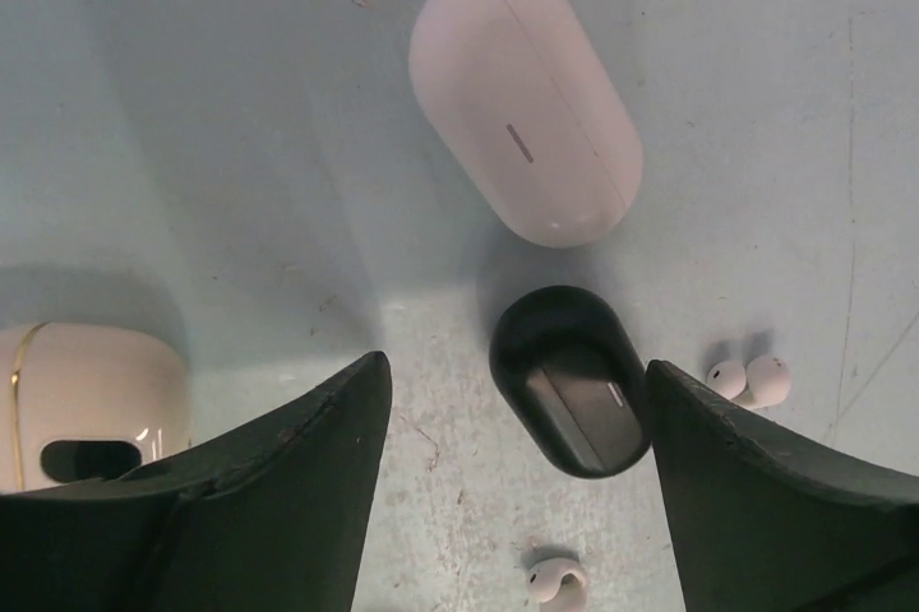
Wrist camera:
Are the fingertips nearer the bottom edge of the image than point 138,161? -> Yes.
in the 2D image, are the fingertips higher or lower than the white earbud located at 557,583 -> In the 2D image, the fingertips appear higher than the white earbud located at 557,583.
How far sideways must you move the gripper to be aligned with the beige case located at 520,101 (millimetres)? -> About 2 millimeters to the right, I think.
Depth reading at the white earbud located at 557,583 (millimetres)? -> 200 millimeters from the camera.
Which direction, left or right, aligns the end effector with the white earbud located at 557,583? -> Right!
